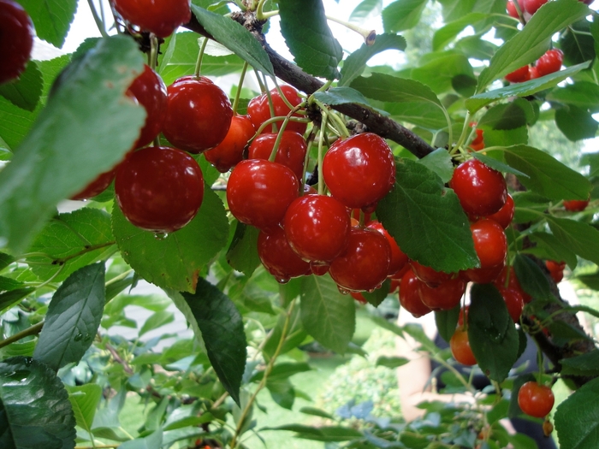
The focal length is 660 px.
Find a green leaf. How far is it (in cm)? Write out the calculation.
Location: (220, 333)
Opposite edges: (201, 278), (239, 403)
Apparent size = √((239 - 201)² + (403 - 278)²) = 131 px
Real size ≈ 4.5 cm
Depth = focal length · real size / apparent size = 660 · 4.5 / 131 = 22.7 cm
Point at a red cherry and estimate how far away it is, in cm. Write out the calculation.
Location: (159, 188)
Opposite edges: (115, 180), (203, 197)
Apparent size = √((203 - 115)² + (197 - 180)²) = 90 px
Real size ≈ 2.2 cm
Depth = focal length · real size / apparent size = 660 · 2.2 / 90 = 16.1 cm
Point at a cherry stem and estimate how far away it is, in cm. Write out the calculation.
Location: (321, 150)
Opposite edges: (319, 194), (323, 109)
Apparent size = √((323 - 319)² + (194 - 109)²) = 85 px
Real size ≈ 2.5 cm
Depth = focal length · real size / apparent size = 660 · 2.5 / 85 = 19.4 cm
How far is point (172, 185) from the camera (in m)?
0.158
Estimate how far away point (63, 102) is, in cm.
11.1
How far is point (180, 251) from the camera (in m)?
0.205
